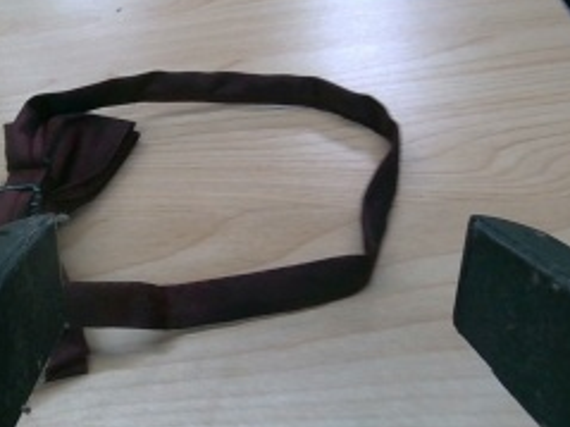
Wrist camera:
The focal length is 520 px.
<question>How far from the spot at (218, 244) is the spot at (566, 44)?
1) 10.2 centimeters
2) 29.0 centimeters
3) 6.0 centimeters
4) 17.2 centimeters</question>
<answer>4</answer>
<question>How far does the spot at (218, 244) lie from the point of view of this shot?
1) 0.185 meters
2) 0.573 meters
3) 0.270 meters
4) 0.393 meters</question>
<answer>1</answer>
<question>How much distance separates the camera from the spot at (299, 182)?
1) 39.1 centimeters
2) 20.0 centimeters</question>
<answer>2</answer>
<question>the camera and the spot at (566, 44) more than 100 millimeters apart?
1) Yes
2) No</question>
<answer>1</answer>
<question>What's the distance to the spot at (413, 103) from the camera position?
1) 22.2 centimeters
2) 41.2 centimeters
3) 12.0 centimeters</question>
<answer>1</answer>
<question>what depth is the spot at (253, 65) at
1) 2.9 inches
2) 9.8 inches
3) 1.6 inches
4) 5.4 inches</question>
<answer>2</answer>
